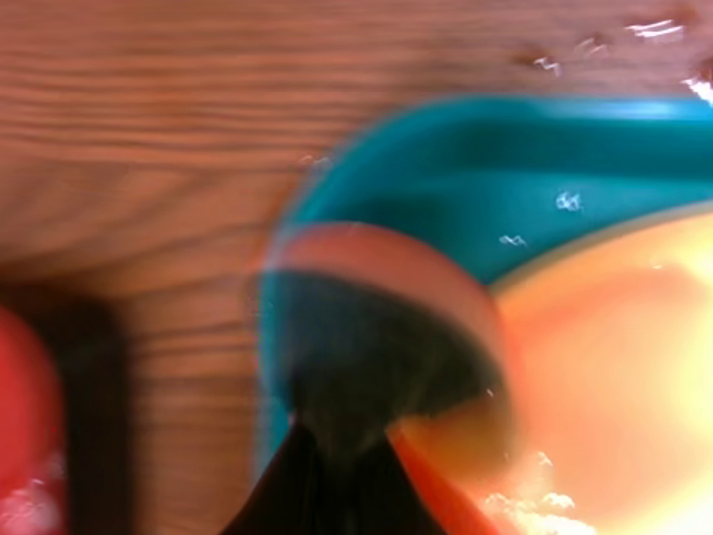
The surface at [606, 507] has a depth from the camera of 0.12 metres.
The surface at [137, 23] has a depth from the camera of 0.15 metres.
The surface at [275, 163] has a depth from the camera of 0.14 metres.
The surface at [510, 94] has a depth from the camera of 0.12 metres.
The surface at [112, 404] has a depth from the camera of 0.16 metres.
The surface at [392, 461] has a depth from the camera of 0.07 metres.
